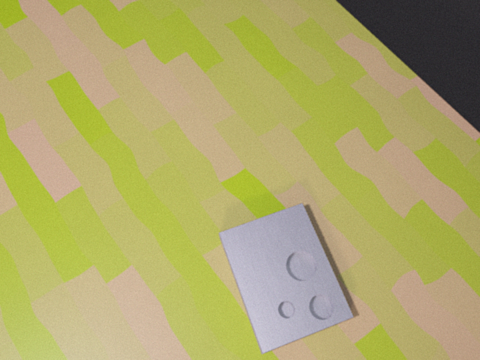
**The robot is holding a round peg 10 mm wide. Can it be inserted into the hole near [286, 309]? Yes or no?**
Yes

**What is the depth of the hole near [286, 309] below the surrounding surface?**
8 mm

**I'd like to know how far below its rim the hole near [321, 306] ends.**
9 mm

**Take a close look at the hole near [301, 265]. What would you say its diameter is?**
26 mm

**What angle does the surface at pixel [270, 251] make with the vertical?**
90 degrees

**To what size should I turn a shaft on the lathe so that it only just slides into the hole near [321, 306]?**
20 mm

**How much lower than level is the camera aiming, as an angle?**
67 degrees

